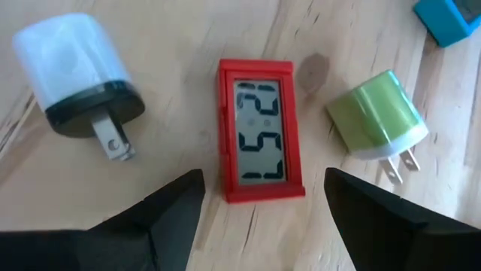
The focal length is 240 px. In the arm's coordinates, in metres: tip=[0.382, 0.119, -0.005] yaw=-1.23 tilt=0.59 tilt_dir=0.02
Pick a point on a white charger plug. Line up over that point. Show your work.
White charger plug: at (76, 75)
Spot straight below the gripper: (269, 176)
Error right in the image: about -0.069 m
Error up in the image: about 0.030 m
Image right, in the arm's axes = (cos(yaw), sin(yaw)) = (cos(-1.23), sin(-1.23)) = (0.334, -0.942)
Image up, in the arm's axes = (-sin(yaw), cos(yaw)) = (0.942, 0.334)
Move = error right * image right + error up * image up = -0.069 * (0.334, -0.942) + 0.030 * (0.942, 0.334) = (0.005, 0.075) m
New position = tip + move = (0.382, 0.119) + (0.005, 0.075) = (0.387, 0.194) m
Distance to move = sqrt(0.005^2 + 0.075^2) = 0.075 m
Lined up before moving (within 0.02 m)? 0.075 >= 0.02, so no
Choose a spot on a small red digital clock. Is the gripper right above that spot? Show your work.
Small red digital clock: at (259, 131)
Spot straight below the gripper: (269, 176)
Error right in the image: about -0.006 m
Error up in the image: about 0.019 m
Image right, in the arm's axes = (cos(yaw), sin(yaw)) = (cos(-1.23), sin(-1.23)) = (0.334, -0.942)
Image up, in the arm's axes = (-sin(yaw), cos(yaw)) = (0.942, 0.334)
Move = error right * image right + error up * image up = -0.006 * (0.334, -0.942) + 0.019 * (0.942, 0.334) = (0.016, 0.012) m
New position = tip + move = (0.382, 0.119) + (0.016, 0.012) = (0.398, 0.131) m
Distance to move = sqrt(0.016^2 + 0.012^2) = 0.02000 m
Lined up (within 0.02 m)? 0.02000 >= 0.02, so no
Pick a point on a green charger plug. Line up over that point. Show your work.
Green charger plug: at (376, 113)
Spot straight below the gripper: (269, 176)
Error right in the image: about 0.040 m
Error up in the image: about 0.025 m
Image right, in the arm's axes = (cos(yaw), sin(yaw)) = (cos(-1.23), sin(-1.23)) = (0.334, -0.942)
Image up, in the arm's axes = (-sin(yaw), cos(yaw)) = (0.942, 0.334)
Move = error right * image right + error up * image up = 0.040 * (0.334, -0.942) + 0.025 * (0.942, 0.334) = (0.037, -0.029) m
New position = tip + move = (0.382, 0.119) + (0.037, -0.029) = (0.419, 0.090) m
Distance to move = sqrt(0.037^2 + (-0.029)^2) = 0.047 m
Lined up before moving (within 0.02 m)? 0.047 >= 0.02, so no
